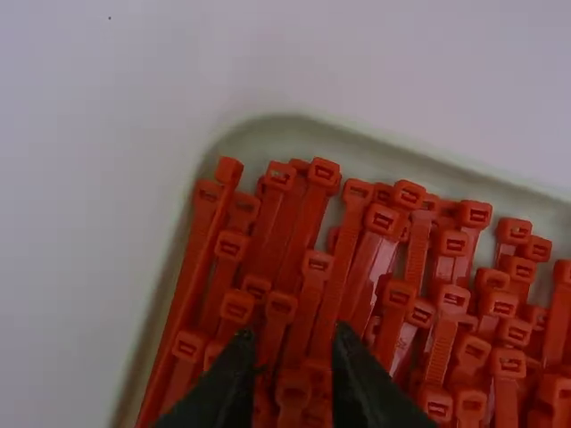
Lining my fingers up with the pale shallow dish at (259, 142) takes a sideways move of 0.5 inches to the left.
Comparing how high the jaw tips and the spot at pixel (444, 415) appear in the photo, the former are higher.
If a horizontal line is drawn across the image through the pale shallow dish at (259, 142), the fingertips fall below it.
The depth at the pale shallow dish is 4.5 inches.
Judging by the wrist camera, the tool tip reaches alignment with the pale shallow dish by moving up.
